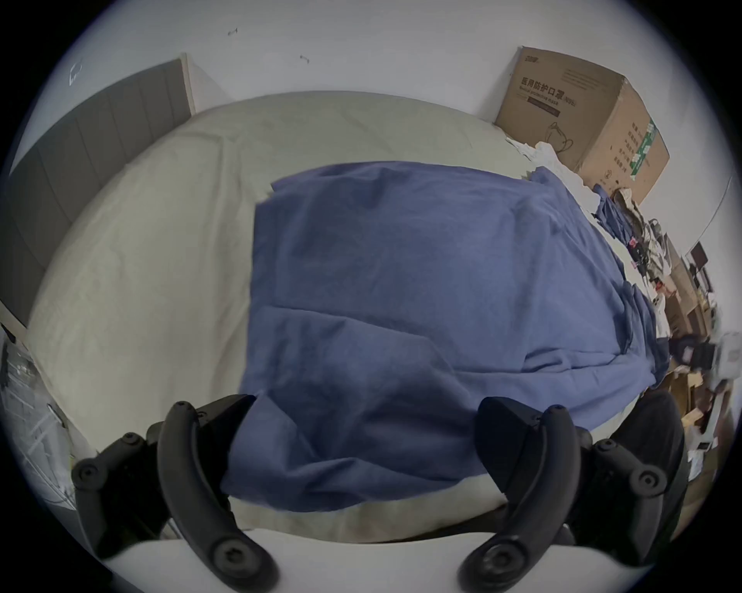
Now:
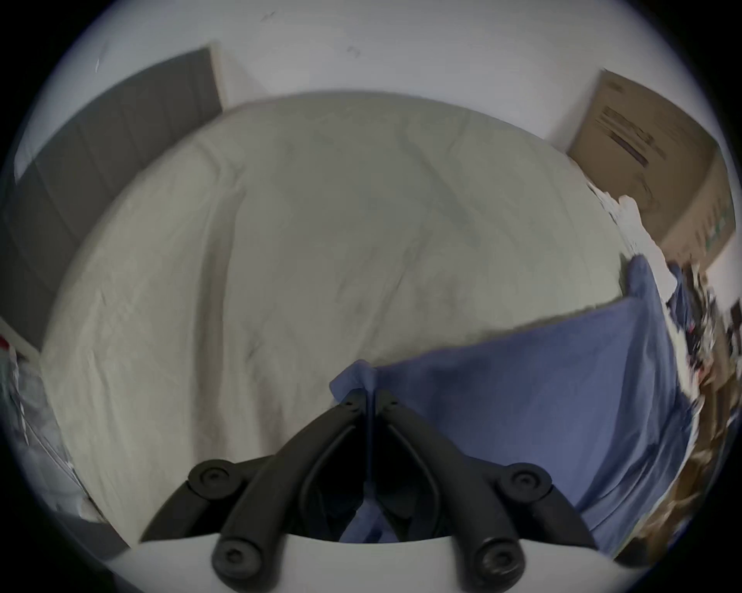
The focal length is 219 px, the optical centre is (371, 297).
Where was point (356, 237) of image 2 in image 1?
[321, 151]
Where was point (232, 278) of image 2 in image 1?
[246, 173]
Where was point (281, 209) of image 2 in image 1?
[272, 146]
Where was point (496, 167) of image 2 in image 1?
[414, 125]
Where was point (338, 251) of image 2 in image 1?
[311, 156]
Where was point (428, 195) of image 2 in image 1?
[363, 136]
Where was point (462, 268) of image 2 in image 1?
[383, 158]
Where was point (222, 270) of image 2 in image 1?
[238, 172]
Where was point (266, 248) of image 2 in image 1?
[266, 160]
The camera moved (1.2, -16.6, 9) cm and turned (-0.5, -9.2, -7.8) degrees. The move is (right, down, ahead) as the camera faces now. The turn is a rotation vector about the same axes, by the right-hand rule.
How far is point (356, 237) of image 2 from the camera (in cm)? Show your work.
In image 1: (321, 151)
Lens distortion: too large to triangulate
Estimated depth ≈ 17.8 cm
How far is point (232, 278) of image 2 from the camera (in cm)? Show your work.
In image 1: (246, 173)
Lens distortion: too large to triangulate
Estimated depth ≈ 15.5 cm
